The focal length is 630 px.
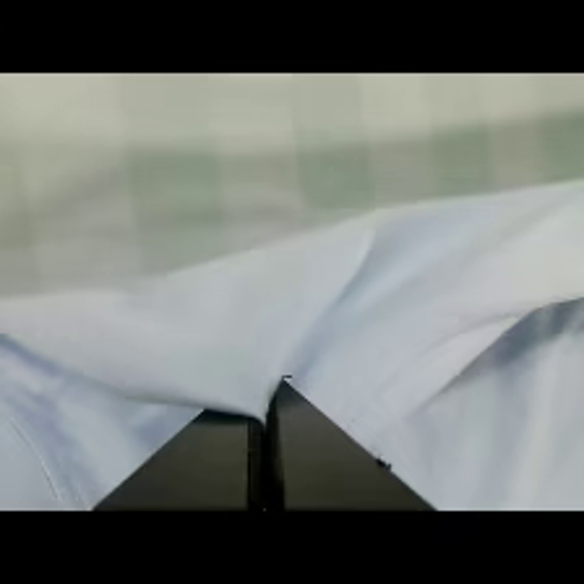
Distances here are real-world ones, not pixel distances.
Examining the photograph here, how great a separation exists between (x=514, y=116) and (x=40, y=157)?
0.800 feet

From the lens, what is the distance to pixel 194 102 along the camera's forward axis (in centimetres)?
26.0

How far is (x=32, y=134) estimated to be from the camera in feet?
0.761

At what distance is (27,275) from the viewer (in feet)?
0.750

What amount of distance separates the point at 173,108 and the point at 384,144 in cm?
10.4

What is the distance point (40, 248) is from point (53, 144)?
0.131 feet

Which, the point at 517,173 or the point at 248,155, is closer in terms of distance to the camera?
the point at 248,155

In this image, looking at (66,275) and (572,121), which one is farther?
(572,121)

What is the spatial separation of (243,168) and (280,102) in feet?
0.117

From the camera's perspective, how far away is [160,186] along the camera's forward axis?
0.825 ft

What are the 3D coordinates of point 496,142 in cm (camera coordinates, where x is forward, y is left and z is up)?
(32.9, -11.8, 8.4)

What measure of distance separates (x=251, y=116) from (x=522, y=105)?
162 mm

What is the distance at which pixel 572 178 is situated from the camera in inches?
13.85

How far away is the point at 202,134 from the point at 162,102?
0.020 meters

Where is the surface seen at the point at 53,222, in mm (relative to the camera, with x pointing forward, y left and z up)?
(233, 82, 29)

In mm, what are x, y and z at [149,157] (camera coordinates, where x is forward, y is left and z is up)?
(250, 49, 58)

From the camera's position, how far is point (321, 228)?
0.282 meters

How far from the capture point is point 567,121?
0.352 metres

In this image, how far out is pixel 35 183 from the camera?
0.231 meters

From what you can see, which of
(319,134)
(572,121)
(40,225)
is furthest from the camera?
(572,121)

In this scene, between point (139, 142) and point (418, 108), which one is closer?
point (139, 142)

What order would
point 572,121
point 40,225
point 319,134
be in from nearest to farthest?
point 40,225 → point 319,134 → point 572,121

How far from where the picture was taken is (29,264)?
0.229 m
